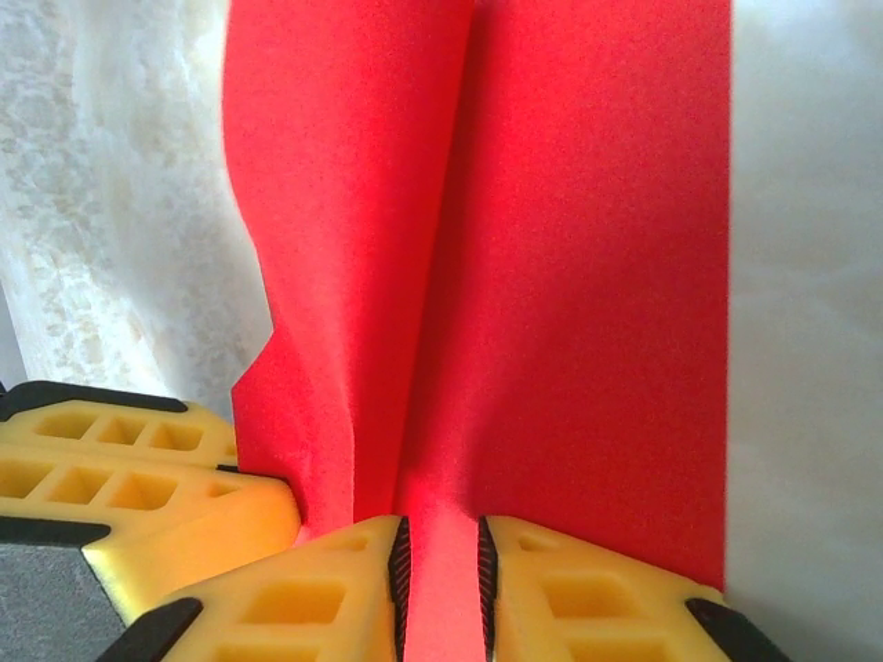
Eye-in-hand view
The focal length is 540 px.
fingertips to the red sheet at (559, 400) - 3.5 cm
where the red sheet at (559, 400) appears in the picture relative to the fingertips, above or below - above
